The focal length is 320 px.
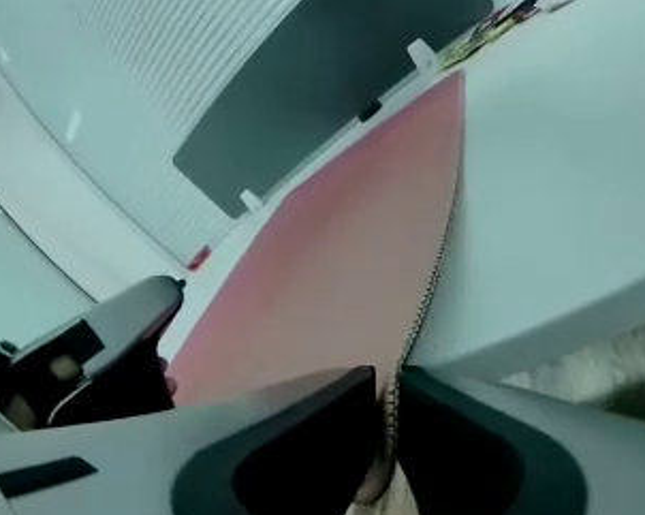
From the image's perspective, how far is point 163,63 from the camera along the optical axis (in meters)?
0.67

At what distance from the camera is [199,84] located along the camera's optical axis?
0.68 metres

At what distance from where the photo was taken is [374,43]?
50.0 centimetres

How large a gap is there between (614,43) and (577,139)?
0.10 m

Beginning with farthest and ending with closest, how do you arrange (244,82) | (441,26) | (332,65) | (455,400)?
(244,82)
(332,65)
(441,26)
(455,400)

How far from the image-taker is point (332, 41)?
1.700 feet

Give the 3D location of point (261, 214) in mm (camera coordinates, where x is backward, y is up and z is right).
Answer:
(-741, 95, -140)

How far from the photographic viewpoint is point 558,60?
0.16 m

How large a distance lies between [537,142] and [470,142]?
5.7cm

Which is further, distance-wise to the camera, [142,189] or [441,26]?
[142,189]

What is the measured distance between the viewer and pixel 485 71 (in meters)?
0.26

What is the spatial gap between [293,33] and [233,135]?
0.28 meters

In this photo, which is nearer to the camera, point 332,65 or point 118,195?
point 332,65

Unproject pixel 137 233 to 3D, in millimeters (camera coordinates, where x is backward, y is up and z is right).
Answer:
(-1084, 66, -641)

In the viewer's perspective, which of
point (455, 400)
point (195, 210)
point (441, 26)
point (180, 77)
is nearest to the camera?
point (455, 400)

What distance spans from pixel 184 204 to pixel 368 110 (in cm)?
62.6

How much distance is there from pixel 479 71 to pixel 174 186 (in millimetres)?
869

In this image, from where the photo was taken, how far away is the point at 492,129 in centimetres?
17.5

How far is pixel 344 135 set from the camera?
25.28 inches

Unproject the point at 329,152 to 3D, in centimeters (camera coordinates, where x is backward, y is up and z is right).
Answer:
(-63.1, 21.0, 1.1)

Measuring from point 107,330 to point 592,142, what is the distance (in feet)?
0.84

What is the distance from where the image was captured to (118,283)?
1.79 meters

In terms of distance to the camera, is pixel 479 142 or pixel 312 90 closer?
pixel 479 142
